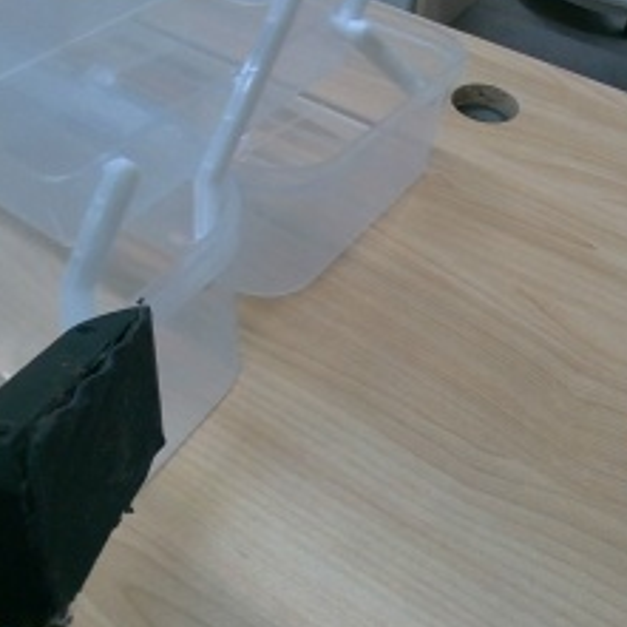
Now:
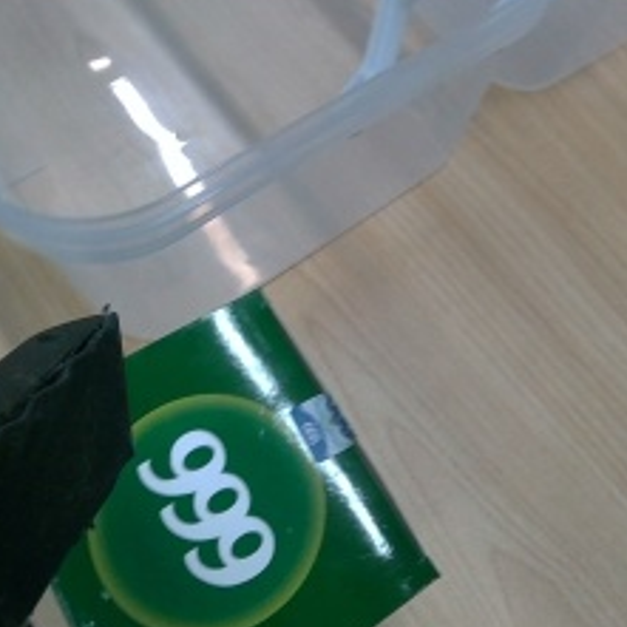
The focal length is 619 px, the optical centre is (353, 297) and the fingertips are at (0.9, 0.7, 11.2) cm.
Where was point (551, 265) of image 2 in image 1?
[360, 442]
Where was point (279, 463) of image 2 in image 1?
out of view
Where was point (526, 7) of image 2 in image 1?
[219, 239]
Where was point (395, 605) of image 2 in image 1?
out of view
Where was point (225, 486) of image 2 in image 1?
out of view
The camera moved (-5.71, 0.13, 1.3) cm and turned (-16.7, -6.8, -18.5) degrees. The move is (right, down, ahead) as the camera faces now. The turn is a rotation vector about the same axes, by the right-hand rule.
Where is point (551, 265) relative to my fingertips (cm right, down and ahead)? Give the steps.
In image 1: (360, 442)
Lens distortion: small
Without the rotation = (360, 442) rotated by (16.7, 6.8, 18.5) degrees = (415, 269)
Shift in x = 415 - 551 = -136 px
Pixels from centre = 415 - 353 = 62 px
Depth = (focal length × move right - pixels from centre × move ahead) / shift = (619 × (-5.71) - 62 × 1.3) / (-136) = (-3534.49 - 80.6) / (-136) = -3615.09 / (-136) = 26.6 cm
Right of the camera = (x - centre x) × depth / focal length = (551 - 353) × 26.6 / 619 = 8.5 cm
Down from the camera = (y - centre y) × depth / focal length = (265 - 297) × 26.6 / 619 = -1.4 cm
Offset = (right, down, depth) - fingertips = (8.5, -1.4, 26.6) - (0.9, 0.7, 11.2) = (7.6, -2.1, 15.4) cm
Between the fingers? no
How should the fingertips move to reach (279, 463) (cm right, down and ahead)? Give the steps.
In image 1: out of view, so can't triangulate
Depth ≈ 14.8 cm
Right of the camera = (x - centre x) × depth / focal length = (279 - 353) × 14.8 / 619 = -1.8 cm
Down from the camera = (y - centre y) × depth / focal length = (463 - 297) × 14.8 / 619 = 4.0 cm
Offset = (right, down, depth) - fingertips = (-1.8, 4.0, 14.8) - (0.9, 0.7, 11.2) = (-2.7, 3.3, 3.6) cm
Between the fingers? no
